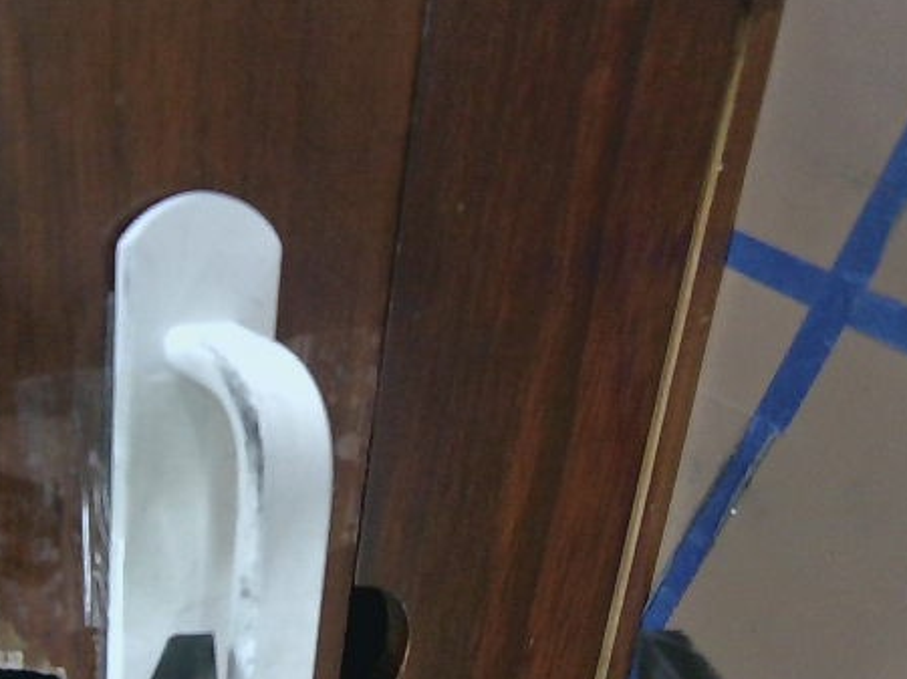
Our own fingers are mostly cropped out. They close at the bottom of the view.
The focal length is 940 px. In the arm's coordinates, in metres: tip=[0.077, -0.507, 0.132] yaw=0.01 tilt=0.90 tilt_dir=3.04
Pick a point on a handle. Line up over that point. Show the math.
Handle: at (250, 559)
Where the gripper would land: (816, 545)
Error right in the picture ~ -0.004 m
Error up in the picture ~ 0.023 m
Picture right, in the arm's axes = (cos(yaw), sin(yaw)) = (cos(0.01), sin(0.01)) = (1.000, 0.010)
Picture up, in the arm's axes = (-sin(yaw), cos(yaw)) = (-0.010, 1.000)
Move = error right * picture right + error up * picture up = -0.004 * (1.000, 0.010) + 0.023 * (-0.010, 1.000) = (-0.004, 0.023) m
Target = tip + move = (0.077, -0.507) + (-0.004, 0.023) = (0.073, -0.484) m
Length of the move = sqrt((-0.004)**2 + 0.023**2) = 0.023 m
Lined up before the move (within 0.02 m)? 0.023 >= 0.02, so no
